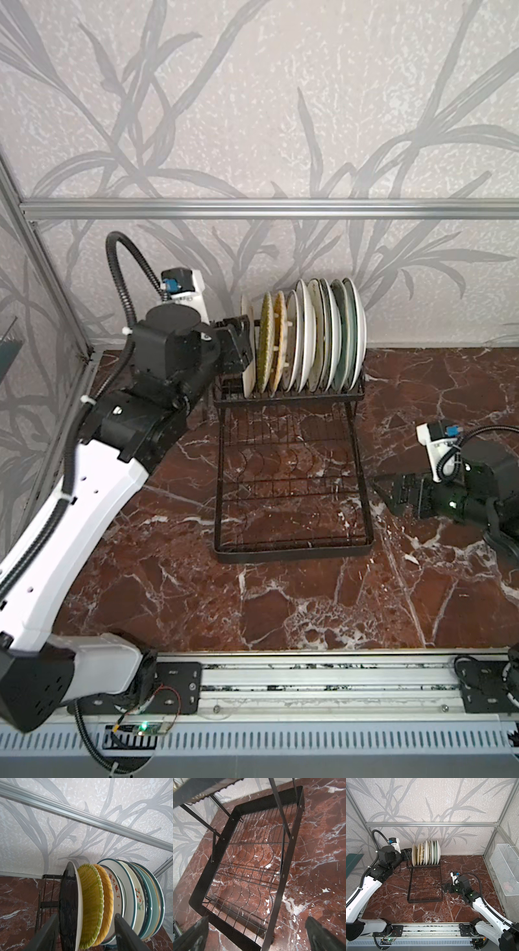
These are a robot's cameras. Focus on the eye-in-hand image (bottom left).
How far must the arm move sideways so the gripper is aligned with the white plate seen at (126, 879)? 8.4 centimetres right
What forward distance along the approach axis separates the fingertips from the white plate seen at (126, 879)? 10.5 centimetres
